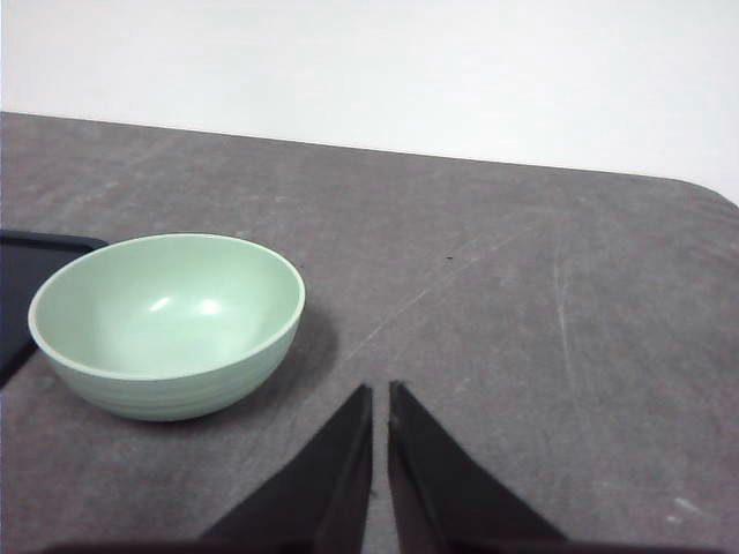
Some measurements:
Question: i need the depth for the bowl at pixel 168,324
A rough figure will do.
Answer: 14 in.

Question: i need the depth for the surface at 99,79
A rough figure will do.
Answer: 26 in.

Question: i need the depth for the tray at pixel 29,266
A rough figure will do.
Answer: 15 in.

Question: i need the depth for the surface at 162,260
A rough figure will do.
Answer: 13 in.

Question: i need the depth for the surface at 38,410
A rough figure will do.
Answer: 11 in.

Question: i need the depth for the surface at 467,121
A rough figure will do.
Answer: 27 in.

